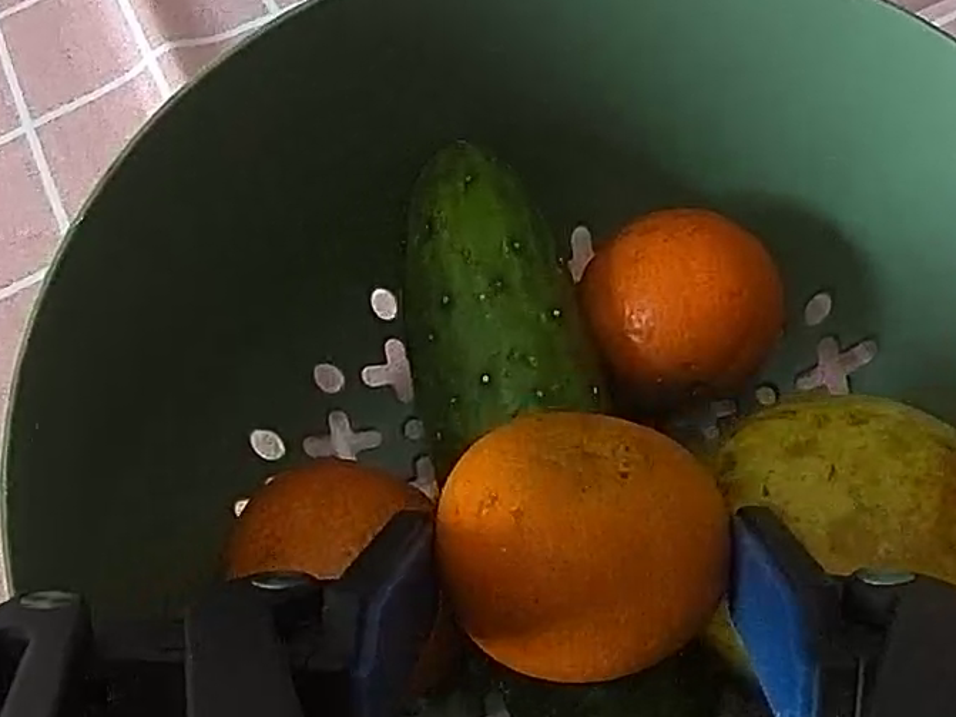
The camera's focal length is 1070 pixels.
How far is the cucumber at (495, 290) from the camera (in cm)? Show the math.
Actual size ≈ 3.2 cm
Edge pixels: (401, 322), (565, 268)
Size in pixels = √((565 - 401)² + (322 - 268)²) = 173 px
Distance from the camera = focal length · actual size / size in pixels = 1070 · 3.2 / 173 = 19.8 cm
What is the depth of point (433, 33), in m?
0.190
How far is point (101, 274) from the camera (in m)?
0.154
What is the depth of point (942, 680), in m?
0.081
